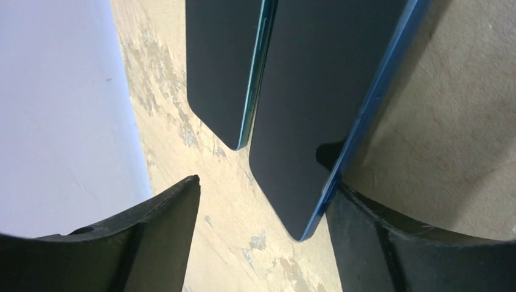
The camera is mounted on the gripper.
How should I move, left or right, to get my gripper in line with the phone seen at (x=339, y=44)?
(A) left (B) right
B

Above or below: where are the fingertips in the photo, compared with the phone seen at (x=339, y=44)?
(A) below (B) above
A

